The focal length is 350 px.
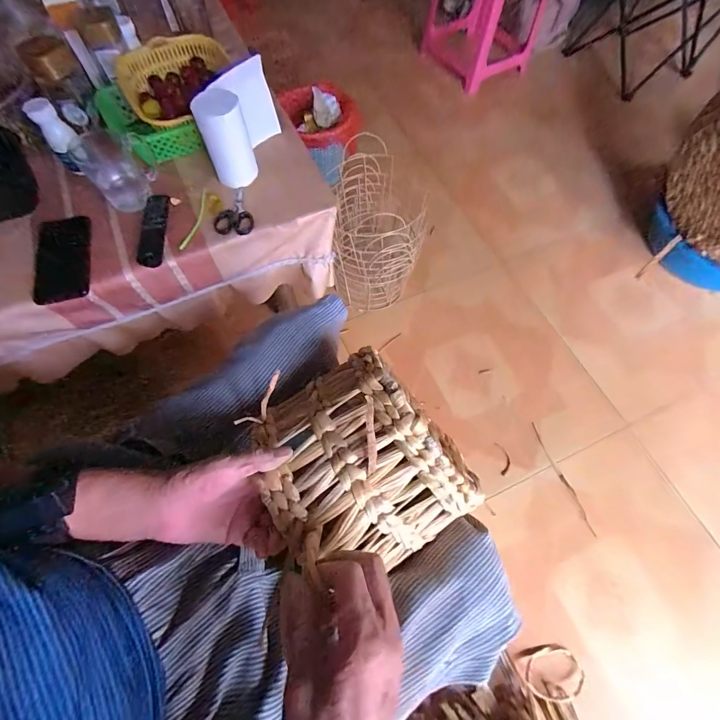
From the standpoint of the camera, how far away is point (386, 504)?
329 millimetres

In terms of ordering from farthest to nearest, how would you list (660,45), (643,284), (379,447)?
(660,45)
(643,284)
(379,447)

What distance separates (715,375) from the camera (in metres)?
0.967

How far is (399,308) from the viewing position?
1.015 m

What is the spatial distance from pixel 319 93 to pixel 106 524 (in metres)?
1.175

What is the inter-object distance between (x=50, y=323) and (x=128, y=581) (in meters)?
0.477

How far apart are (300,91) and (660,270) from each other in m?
1.266

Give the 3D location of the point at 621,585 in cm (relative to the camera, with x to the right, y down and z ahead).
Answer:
(56.7, 49.0, 74.9)

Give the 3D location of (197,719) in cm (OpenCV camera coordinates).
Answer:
(-13.5, 30.0, 28.8)

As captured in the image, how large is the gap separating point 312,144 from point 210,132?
0.580 metres

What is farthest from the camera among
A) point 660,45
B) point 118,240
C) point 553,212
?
point 660,45

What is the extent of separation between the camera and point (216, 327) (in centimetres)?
73.0

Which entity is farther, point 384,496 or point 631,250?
point 631,250

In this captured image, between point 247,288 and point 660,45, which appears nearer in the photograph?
point 247,288

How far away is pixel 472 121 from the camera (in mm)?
1365

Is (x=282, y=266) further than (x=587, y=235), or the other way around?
(x=587, y=235)

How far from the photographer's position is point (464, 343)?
0.992m

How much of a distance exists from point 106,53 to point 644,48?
6.742ft

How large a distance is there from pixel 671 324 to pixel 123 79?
150.5cm

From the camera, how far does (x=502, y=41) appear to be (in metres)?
1.467

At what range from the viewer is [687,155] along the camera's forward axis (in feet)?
3.062

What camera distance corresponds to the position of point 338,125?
1031 mm

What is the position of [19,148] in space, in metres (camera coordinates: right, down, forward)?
(-0.583, -0.362, 0.592)
